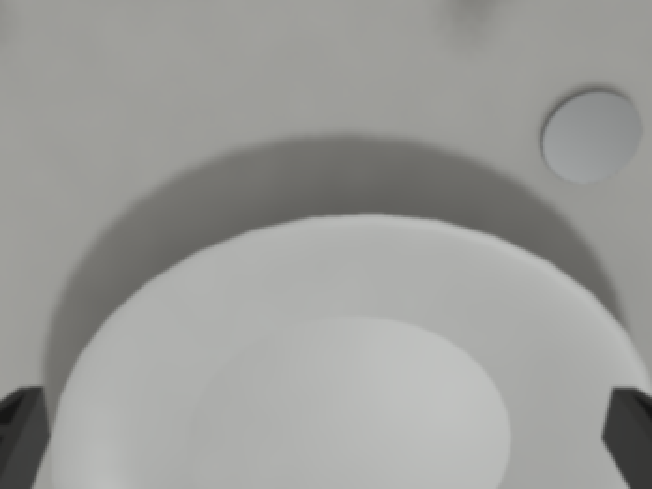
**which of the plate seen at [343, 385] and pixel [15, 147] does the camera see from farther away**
The plate seen at [343, 385].

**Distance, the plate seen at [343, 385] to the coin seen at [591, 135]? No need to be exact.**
9 cm.

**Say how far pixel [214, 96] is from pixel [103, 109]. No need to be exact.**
3 cm.

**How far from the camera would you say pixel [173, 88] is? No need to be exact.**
20 cm.

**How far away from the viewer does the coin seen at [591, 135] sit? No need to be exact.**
20 cm.

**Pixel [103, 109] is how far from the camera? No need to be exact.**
20 cm.

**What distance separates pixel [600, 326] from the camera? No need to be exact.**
21 cm.

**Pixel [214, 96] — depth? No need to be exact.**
20 cm.

